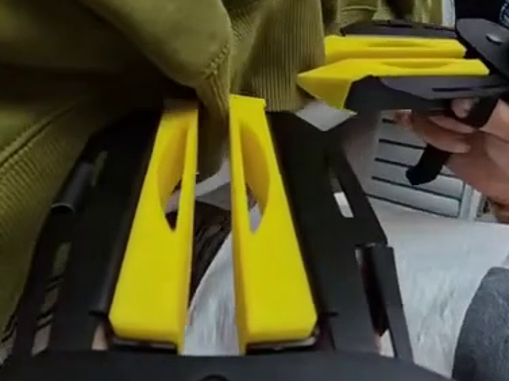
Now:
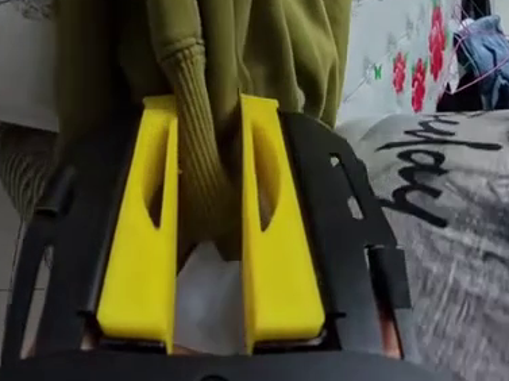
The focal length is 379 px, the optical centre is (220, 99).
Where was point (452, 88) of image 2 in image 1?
out of view
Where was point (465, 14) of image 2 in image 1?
out of view
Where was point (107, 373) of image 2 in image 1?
on the gripper
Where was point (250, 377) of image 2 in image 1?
on the gripper
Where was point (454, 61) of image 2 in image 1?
out of view
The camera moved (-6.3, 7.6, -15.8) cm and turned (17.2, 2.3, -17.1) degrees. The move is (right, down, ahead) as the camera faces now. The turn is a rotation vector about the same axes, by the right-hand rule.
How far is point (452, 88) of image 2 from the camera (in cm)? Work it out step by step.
In image 1: out of view, so can't triangulate
Depth: about 107.1 cm
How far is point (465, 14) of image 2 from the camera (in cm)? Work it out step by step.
In image 1: out of view, so can't triangulate
Depth: about 118.6 cm
